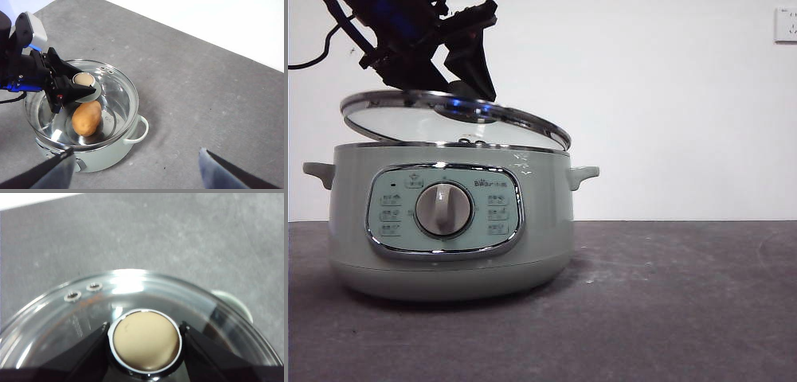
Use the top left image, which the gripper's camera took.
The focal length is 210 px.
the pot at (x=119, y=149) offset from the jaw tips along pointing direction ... 29 centimetres
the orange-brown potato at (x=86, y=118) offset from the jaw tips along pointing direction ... 34 centimetres
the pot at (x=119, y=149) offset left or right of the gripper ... 4 centimetres left
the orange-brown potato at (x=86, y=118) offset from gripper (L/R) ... 12 centimetres left
